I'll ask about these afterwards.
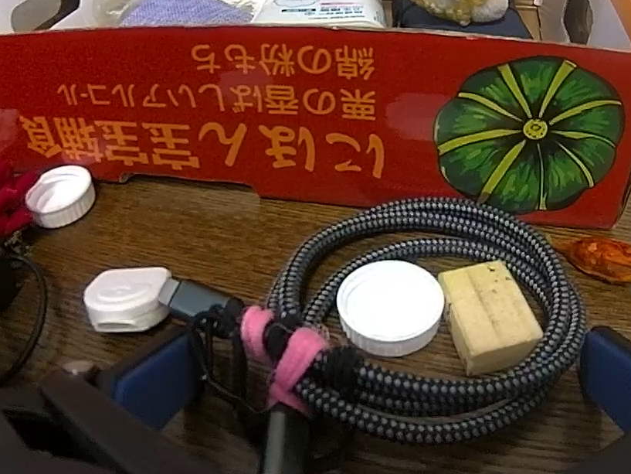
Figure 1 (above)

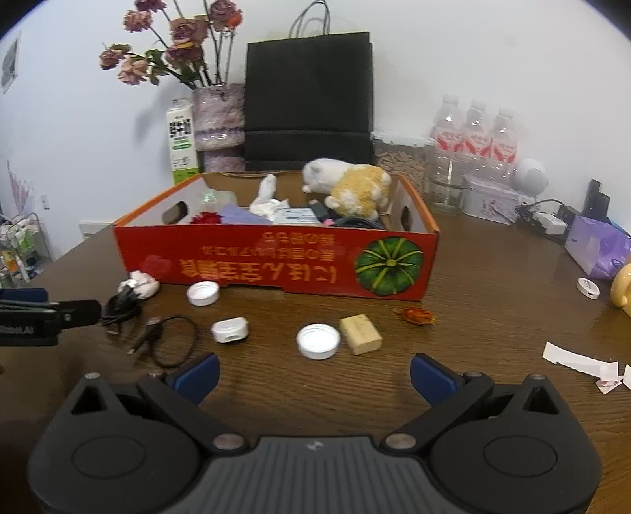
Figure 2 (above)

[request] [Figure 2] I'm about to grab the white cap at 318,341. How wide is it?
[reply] 3 centimetres.
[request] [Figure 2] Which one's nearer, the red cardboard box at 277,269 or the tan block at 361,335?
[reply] The tan block.
